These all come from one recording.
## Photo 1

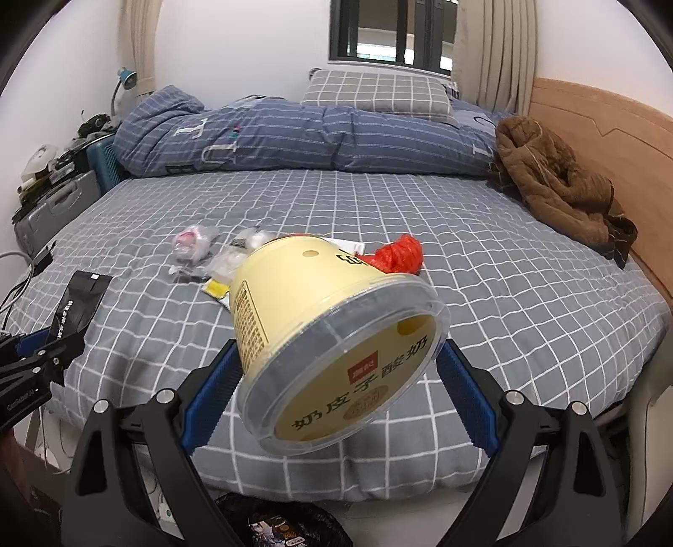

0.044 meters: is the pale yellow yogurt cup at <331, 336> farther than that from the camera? Yes
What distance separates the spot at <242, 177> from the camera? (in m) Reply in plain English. It's roughly 0.772 meters from the lens.
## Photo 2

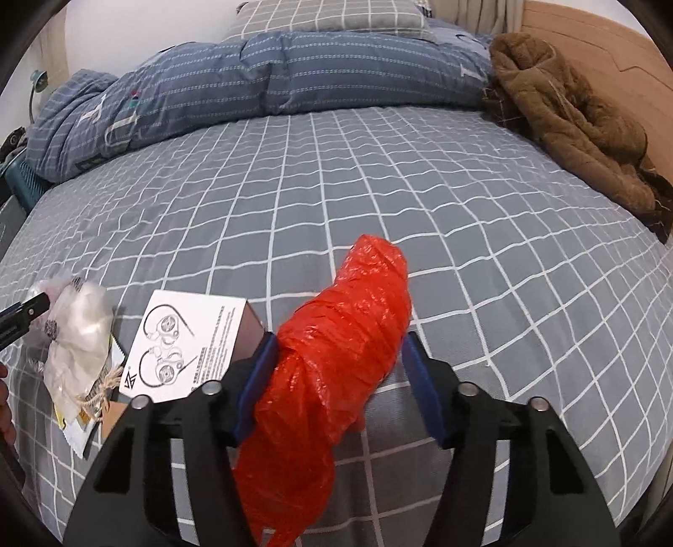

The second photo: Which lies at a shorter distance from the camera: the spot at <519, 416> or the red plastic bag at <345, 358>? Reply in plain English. The spot at <519, 416> is closer.
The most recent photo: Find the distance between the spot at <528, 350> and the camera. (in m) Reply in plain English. I'd estimate 0.147 meters.
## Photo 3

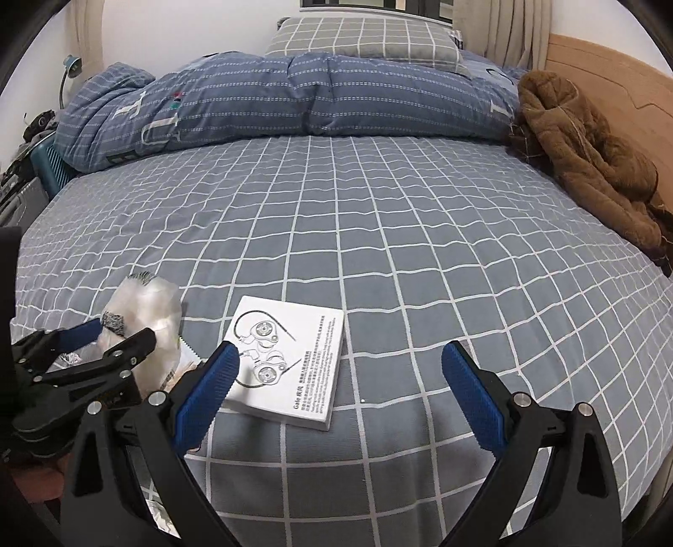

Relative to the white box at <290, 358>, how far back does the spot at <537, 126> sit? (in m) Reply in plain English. The spot at <537, 126> sits 0.316 meters further back.
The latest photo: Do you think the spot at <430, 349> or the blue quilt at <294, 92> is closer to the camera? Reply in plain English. The spot at <430, 349> sits closer.
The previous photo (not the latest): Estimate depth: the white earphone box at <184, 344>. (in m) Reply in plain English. Roughly 0.112 meters.
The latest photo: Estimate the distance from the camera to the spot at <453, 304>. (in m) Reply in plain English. Estimated at 0.212 meters.
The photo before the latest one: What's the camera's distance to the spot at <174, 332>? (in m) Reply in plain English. Its depth is about 0.116 meters.
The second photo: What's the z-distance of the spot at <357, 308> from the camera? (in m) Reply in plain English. Approximately 0.116 meters.
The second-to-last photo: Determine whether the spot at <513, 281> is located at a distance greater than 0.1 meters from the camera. Yes
